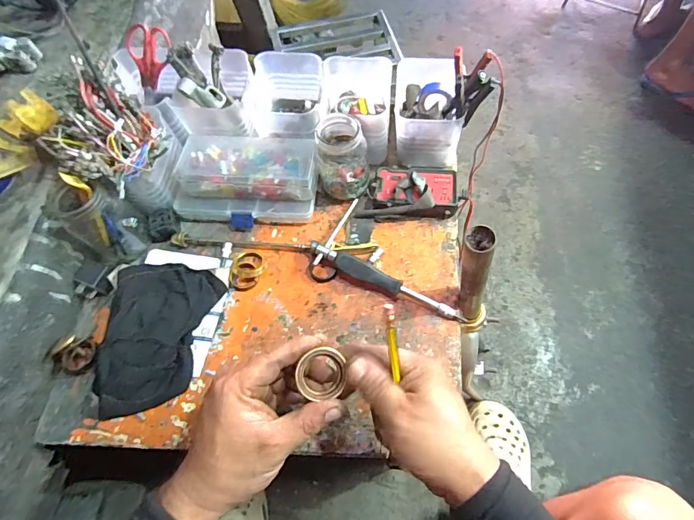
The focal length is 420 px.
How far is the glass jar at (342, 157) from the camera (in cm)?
51.8
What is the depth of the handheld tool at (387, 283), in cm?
49.3
